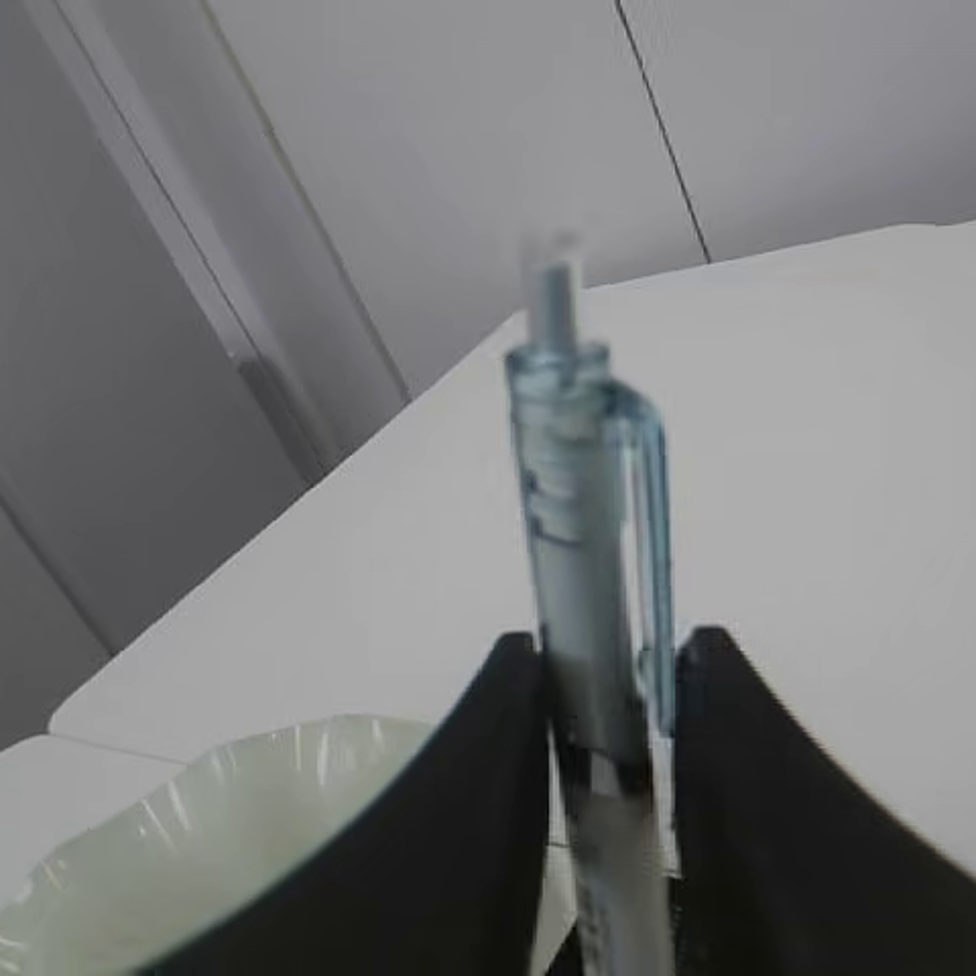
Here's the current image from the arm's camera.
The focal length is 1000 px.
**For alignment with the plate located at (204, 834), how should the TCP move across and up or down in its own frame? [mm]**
Move 154mm to the left and 228mm down.

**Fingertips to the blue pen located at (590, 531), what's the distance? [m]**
I estimate 0.028m.

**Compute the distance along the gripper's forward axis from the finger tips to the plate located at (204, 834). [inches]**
That'd be 7.9in.

